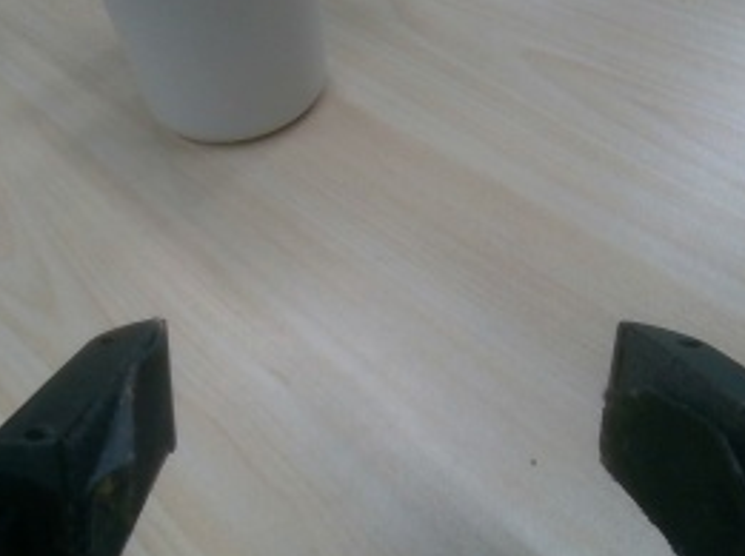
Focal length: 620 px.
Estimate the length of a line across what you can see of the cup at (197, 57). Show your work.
Real size: about 6.6 cm
Edges: (129, 57), (323, 57)
Apparent size = 323 - 129 = 194 px
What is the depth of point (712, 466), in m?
0.075
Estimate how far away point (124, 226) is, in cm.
20.6
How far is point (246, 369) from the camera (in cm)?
16.9
